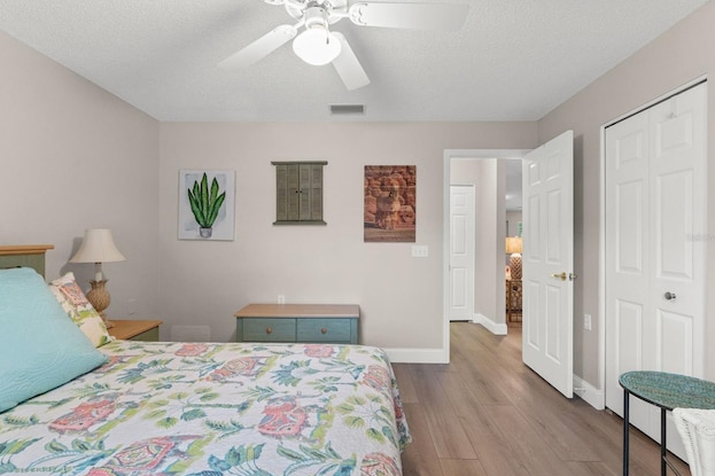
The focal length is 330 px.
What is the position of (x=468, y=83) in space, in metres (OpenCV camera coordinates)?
(0.85, -1.18, 2.50)

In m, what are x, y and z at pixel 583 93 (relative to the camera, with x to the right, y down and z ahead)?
(1.81, -1.16, 2.62)

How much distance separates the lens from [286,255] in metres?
3.39

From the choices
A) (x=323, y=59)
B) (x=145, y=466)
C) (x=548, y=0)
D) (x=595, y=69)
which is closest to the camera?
(x=145, y=466)

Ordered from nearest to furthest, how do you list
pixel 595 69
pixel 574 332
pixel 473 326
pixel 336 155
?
pixel 595 69 < pixel 574 332 < pixel 336 155 < pixel 473 326

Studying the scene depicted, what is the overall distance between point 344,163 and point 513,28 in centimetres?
188

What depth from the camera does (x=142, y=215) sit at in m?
3.18

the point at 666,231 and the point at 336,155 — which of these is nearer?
the point at 666,231

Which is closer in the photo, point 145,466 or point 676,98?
point 145,466

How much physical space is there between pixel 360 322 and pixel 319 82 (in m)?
2.25

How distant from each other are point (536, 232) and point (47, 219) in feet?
12.5

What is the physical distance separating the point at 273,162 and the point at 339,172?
26.9 inches

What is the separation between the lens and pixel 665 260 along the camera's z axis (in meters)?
1.91

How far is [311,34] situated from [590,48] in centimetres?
186

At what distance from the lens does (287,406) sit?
1169mm

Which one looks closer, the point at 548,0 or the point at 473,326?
the point at 548,0

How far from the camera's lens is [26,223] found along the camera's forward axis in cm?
206

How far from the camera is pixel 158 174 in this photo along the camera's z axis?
11.2 ft

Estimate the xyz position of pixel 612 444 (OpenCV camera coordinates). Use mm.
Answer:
(1551, 1258, 1988)

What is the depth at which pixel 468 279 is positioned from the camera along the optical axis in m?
5.11

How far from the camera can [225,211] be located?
133 inches

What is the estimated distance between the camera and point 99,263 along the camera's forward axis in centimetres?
234

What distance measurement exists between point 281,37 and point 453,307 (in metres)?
4.51
